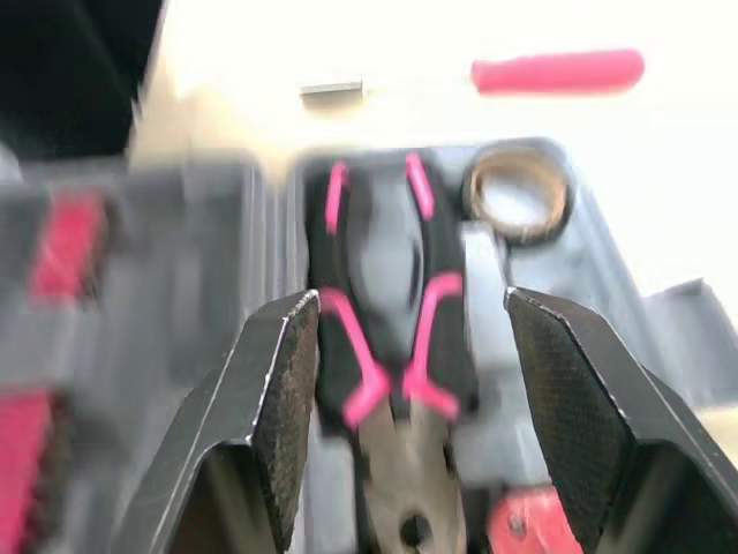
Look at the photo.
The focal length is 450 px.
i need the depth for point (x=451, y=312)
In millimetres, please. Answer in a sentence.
The depth of point (x=451, y=312) is 153 mm.
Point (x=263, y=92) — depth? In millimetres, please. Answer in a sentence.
The z-distance from the camera to point (x=263, y=92) is 242 mm.
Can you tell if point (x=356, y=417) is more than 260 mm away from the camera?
no
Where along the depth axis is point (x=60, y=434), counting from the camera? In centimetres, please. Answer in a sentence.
Point (x=60, y=434) lies at roughly 13 cm from the camera.
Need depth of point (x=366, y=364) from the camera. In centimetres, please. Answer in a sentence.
The z-distance from the camera to point (x=366, y=364) is 15 cm.
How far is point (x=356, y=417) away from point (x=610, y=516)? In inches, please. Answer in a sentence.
Point (x=610, y=516) lies at a distance from point (x=356, y=417) of about 3 in.
